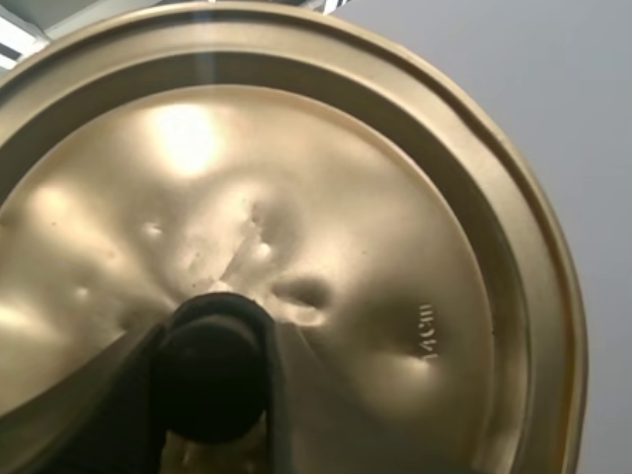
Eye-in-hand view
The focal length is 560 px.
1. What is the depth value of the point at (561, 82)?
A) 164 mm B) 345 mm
B
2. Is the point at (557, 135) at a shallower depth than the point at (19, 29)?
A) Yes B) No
A
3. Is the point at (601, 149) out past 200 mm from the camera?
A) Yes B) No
A
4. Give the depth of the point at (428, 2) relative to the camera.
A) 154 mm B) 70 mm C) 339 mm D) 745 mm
C
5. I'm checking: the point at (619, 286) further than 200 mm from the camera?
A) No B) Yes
B
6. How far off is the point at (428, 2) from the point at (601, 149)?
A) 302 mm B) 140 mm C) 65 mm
B
